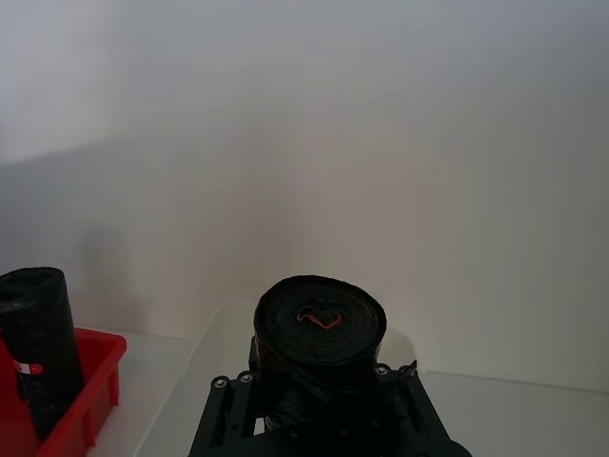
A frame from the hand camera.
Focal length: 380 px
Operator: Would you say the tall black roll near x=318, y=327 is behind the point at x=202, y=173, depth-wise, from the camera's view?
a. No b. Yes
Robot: a
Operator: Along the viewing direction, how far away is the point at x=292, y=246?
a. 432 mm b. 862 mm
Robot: a
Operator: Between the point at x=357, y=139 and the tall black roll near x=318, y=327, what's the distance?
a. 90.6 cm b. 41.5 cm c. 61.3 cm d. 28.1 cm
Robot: d
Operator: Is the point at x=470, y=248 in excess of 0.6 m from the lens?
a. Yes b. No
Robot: b
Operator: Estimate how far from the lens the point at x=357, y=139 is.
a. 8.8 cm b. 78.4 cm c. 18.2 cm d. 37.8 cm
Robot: d
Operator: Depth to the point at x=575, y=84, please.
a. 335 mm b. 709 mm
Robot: a
